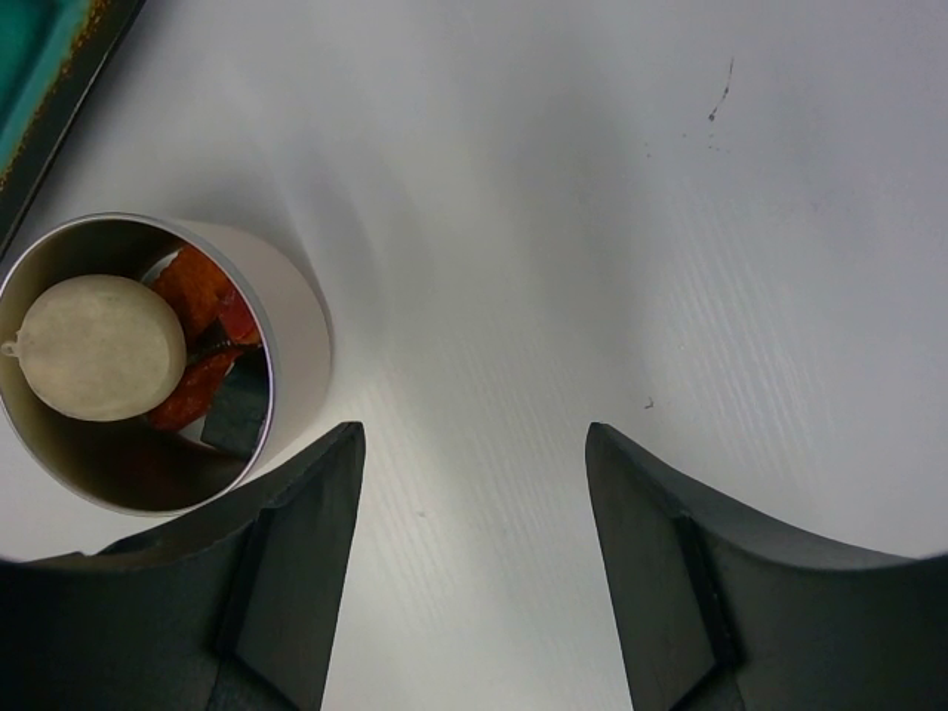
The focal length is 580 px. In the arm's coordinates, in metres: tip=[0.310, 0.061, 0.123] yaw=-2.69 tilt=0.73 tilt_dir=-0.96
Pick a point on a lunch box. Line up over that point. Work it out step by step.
Lunch box: pixel (296, 334)
Where the gripper would land: (513, 368)
Offset right in the image ~ -0.082 m
Offset up in the image ~ 0.019 m
Image right, in the arm's axes = (cos(yaw), sin(yaw)) = (cos(-2.69), sin(-2.69)) = (-0.900, -0.436)
Image up, in the arm's axes = (-sin(yaw), cos(yaw)) = (0.436, -0.900)
Move = offset right * image right + offset up * image up = -0.082 * (-0.900, -0.436) + 0.019 * (0.436, -0.900) = (0.082, 0.019) m
Goal = tip + move = (0.310, 0.061) + (0.082, 0.019) = (0.392, 0.080) m
Length of the move = sqrt(0.082**2 + 0.019**2) = 0.084 m
Lined up before the move (within 0.02 m)? 0.084 >= 0.02, so no
